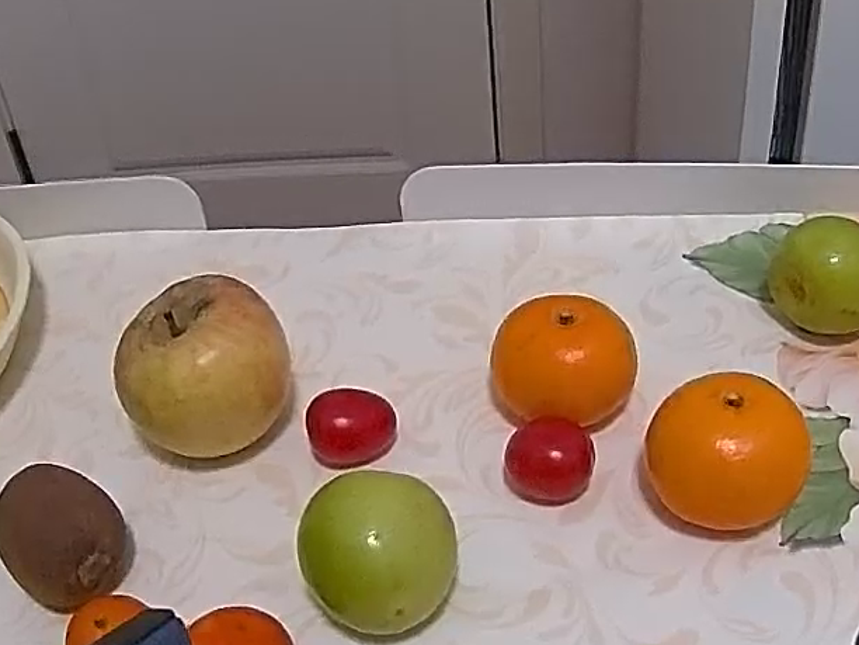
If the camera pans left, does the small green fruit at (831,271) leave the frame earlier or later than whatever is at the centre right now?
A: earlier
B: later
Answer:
A
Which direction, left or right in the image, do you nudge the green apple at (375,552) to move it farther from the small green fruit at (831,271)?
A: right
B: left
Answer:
B
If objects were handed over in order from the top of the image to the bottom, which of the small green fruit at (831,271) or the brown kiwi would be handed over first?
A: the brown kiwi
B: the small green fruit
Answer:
B
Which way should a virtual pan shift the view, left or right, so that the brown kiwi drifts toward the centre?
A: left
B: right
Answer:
A
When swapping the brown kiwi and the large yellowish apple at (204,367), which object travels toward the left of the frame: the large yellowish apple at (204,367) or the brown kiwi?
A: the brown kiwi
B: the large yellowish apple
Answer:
B
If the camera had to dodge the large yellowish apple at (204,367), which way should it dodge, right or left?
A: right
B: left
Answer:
A
